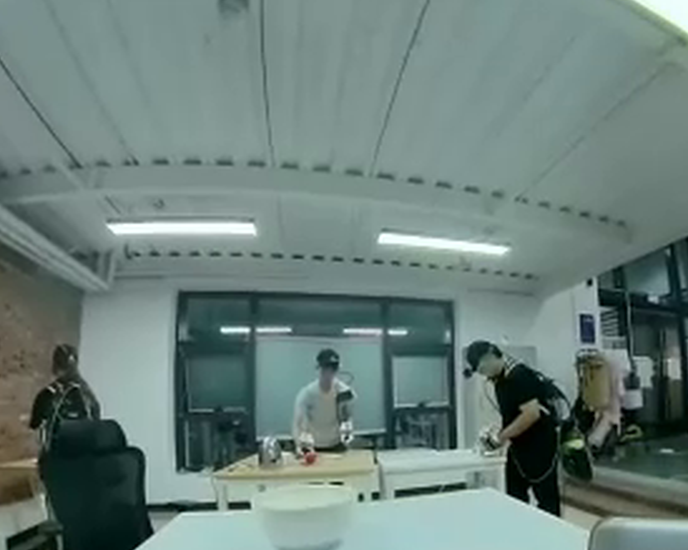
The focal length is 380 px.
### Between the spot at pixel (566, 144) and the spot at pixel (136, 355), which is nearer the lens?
The spot at pixel (566, 144), by the look of it.

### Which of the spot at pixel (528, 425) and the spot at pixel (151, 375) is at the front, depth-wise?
The spot at pixel (528, 425) is closer to the camera.

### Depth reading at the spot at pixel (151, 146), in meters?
Roughly 2.81 m from the viewpoint.

